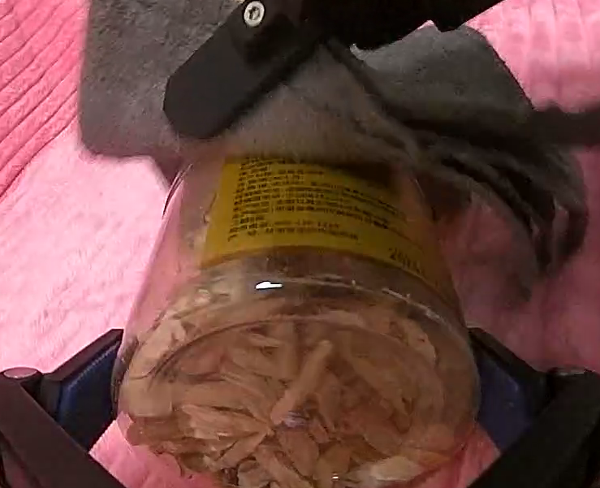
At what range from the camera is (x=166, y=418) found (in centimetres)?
11.8

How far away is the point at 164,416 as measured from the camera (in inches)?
4.66

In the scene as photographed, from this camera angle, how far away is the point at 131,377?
0.382 ft

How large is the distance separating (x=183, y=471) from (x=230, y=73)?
0.314 feet

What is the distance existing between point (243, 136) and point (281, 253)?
0.178 feet

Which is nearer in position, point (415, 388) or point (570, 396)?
point (570, 396)

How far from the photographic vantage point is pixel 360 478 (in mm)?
121

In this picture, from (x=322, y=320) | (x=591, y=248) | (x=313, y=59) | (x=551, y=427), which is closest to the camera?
(x=551, y=427)

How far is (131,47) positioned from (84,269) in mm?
231

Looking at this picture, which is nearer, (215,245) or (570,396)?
(570,396)

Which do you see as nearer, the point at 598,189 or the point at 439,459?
the point at 439,459

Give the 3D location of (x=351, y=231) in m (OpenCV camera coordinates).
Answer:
(0.010, -0.003, 0.127)

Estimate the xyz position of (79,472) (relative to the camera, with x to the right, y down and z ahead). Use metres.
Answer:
(-0.029, 0.030, 0.075)

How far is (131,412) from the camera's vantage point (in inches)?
4.67

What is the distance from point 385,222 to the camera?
0.13 metres

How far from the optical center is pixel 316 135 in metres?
0.16

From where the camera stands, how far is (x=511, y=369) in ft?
0.38

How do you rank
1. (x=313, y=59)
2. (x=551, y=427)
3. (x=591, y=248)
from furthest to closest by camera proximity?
(x=591, y=248), (x=313, y=59), (x=551, y=427)

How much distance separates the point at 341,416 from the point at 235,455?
0.89 inches

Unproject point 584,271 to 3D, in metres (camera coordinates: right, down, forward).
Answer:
(0.096, 0.010, 0.198)

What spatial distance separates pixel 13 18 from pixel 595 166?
595mm

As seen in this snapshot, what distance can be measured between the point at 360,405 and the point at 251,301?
29 mm

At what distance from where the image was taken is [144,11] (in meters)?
0.18
